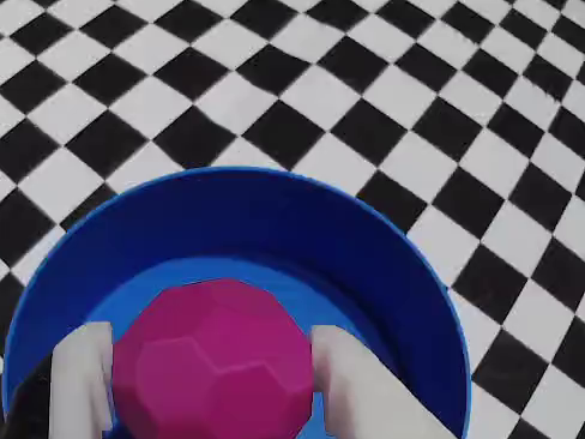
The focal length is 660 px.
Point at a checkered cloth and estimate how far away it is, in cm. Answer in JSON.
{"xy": [2, 89], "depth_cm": 21.1}
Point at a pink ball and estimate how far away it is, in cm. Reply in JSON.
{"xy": [213, 373], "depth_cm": 10.3}
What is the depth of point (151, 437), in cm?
10.9
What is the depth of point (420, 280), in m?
0.147
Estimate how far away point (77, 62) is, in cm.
21.8
